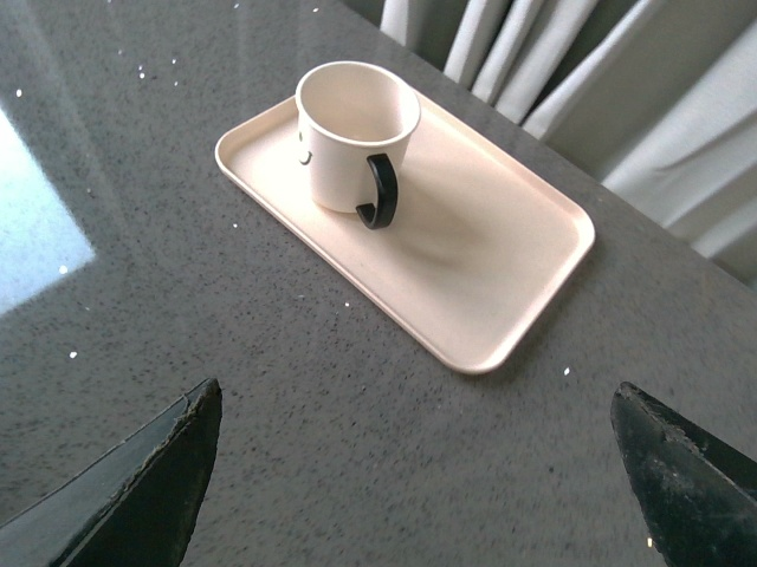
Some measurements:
**Question:** How much further along its pointing direction must the tool tip go to reach the level of the mug?
**Answer:** 29.5 cm

**Question:** Is my end effector aligned on the mug inside 5 cm?
**Answer:** Yep

